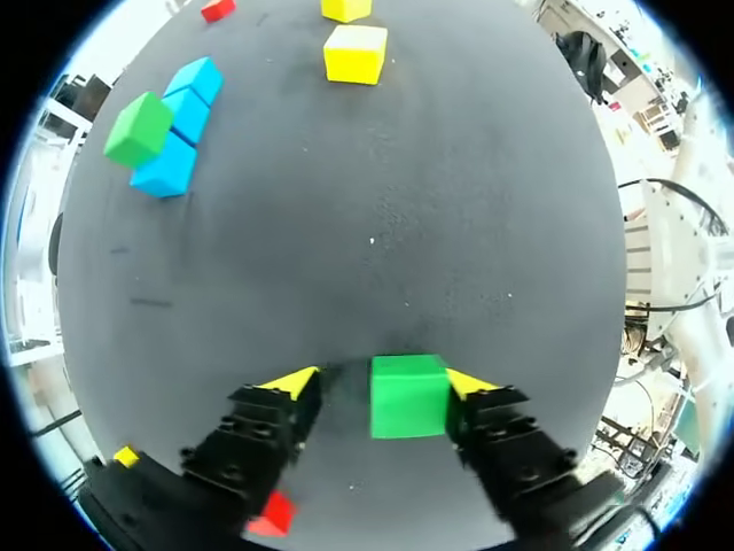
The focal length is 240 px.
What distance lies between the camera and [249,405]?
2.44 inches

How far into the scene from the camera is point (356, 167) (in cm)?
11.1

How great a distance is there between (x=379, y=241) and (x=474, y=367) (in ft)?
0.27

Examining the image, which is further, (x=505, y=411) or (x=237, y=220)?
(x=237, y=220)

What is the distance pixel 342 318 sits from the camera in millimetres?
111

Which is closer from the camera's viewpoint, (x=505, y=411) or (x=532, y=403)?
(x=505, y=411)

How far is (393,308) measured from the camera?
11.2 centimetres

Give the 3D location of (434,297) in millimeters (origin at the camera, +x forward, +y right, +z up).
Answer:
(113, 27, -8)

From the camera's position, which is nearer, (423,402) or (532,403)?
(423,402)

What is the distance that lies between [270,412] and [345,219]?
0.09 metres

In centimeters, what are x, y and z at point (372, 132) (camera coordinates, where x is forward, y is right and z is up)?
(11.2, -0.3, 7.9)

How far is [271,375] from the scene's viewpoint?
4.28 inches

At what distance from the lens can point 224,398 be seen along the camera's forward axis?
0.11m

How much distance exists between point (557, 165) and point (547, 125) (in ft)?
0.12

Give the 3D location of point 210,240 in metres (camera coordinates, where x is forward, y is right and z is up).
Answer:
(0.107, -0.091, 0.022)

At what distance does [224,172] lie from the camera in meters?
0.11

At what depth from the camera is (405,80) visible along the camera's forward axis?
0.11 meters

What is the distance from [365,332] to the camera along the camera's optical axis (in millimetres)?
111

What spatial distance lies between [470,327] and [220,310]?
130mm

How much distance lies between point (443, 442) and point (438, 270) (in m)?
0.10

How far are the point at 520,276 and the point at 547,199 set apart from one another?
0.184ft
